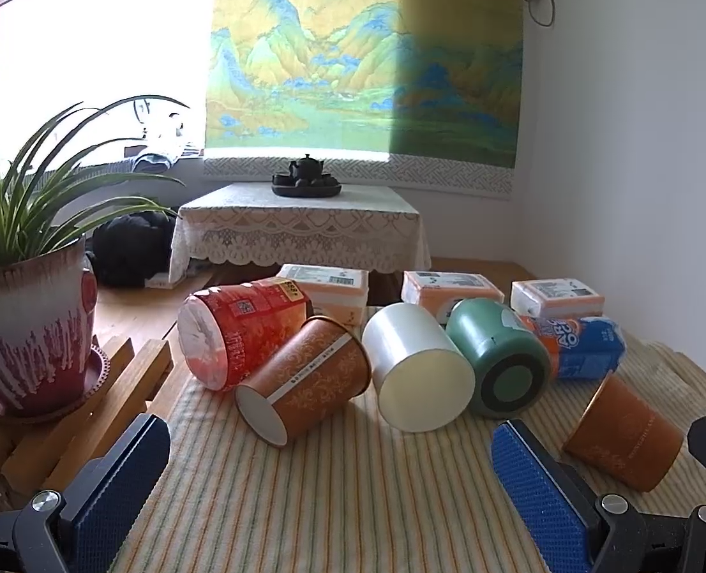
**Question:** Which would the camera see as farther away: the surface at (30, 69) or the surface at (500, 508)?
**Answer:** surface at (30, 69)

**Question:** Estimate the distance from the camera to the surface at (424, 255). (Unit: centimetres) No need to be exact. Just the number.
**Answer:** 114

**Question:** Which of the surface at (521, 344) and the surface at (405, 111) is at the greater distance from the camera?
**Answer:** surface at (405, 111)

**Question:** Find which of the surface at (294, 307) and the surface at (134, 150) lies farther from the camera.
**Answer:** surface at (134, 150)

